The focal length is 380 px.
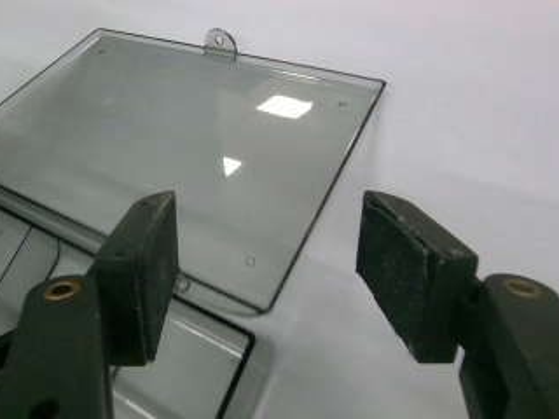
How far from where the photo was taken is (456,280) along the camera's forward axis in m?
0.074

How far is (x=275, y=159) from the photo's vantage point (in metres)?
0.183

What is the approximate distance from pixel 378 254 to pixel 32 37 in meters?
0.293

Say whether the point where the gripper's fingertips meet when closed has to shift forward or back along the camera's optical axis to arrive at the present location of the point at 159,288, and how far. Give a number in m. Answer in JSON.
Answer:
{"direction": "back", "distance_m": 0.034}

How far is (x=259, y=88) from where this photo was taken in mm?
200

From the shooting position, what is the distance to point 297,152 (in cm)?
18.2

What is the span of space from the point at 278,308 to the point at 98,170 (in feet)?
0.409

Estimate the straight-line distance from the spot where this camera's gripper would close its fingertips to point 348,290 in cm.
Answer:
5.8

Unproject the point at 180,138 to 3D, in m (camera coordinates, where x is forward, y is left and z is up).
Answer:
(0.198, 0.053, 0.037)

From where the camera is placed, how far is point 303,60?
0.659ft

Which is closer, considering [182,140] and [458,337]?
[458,337]

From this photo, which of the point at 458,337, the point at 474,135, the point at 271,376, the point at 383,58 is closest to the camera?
the point at 458,337

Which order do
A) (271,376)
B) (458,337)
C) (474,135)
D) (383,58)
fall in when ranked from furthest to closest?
(383,58) > (474,135) > (271,376) > (458,337)

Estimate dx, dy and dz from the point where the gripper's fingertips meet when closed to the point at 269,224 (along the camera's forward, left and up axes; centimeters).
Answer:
(5.9, 0.4, 0.0)

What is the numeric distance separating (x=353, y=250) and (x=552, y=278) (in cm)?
7.0

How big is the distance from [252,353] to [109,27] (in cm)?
22.6

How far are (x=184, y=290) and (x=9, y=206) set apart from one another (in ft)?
0.289

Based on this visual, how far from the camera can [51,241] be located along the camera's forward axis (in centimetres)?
17.6

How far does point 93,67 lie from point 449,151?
0.695 feet

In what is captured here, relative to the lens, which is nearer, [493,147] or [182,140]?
[493,147]

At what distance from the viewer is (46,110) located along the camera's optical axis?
0.743ft

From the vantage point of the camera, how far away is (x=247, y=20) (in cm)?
21.9

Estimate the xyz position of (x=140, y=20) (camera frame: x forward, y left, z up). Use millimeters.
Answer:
(239, 90, 123)

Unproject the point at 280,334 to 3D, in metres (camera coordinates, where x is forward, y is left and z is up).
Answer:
(0.154, 0.000, -0.050)

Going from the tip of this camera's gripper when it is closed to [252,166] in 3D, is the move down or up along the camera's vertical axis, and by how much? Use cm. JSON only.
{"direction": "up", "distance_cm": 2.7}

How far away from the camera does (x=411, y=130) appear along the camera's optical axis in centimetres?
17.5

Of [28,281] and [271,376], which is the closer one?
[271,376]
